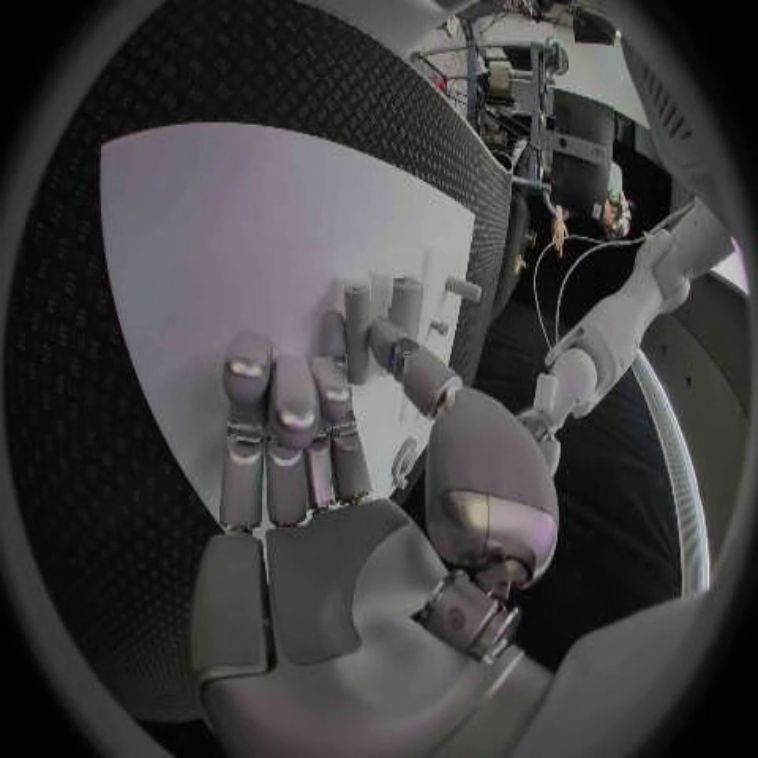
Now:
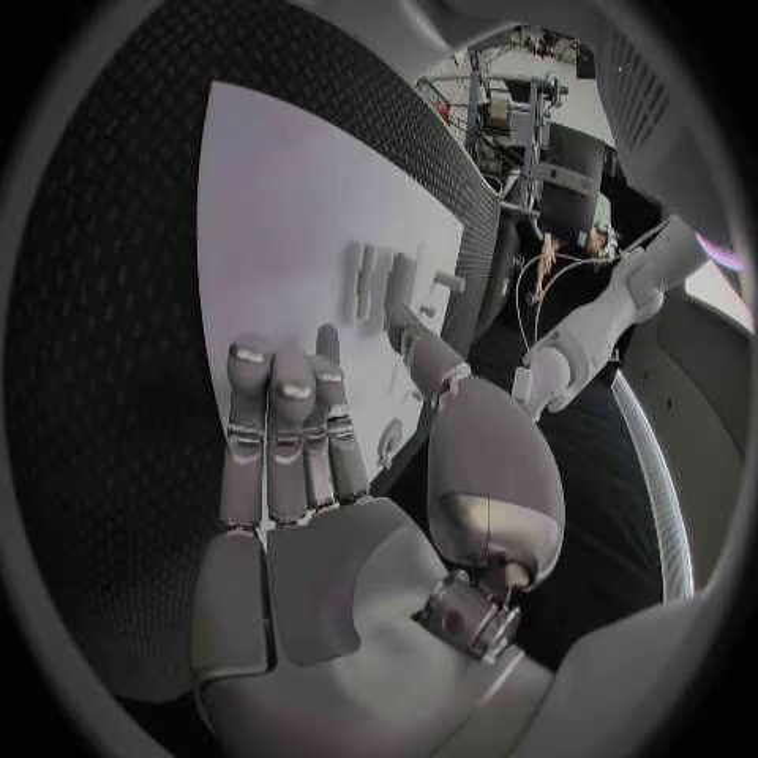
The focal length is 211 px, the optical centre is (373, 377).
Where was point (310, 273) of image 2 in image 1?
[288, 334]
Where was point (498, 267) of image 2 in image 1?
[510, 246]
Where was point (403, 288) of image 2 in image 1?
[408, 321]
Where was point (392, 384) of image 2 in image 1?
[402, 410]
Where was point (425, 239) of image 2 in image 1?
[433, 244]
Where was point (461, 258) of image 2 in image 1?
[474, 249]
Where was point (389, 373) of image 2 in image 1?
[398, 400]
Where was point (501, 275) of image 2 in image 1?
[513, 253]
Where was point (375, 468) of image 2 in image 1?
[389, 487]
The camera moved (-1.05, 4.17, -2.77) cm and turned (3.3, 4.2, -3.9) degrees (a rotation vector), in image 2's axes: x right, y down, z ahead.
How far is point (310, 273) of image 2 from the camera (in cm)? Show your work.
In image 1: (288, 334)
Lens distortion: too large to triangulate
Depth by eye ≈ 13.6 cm
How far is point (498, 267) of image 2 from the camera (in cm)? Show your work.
In image 1: (510, 246)
Lens distortion: too large to triangulate
Depth by eye ≈ 120.4 cm
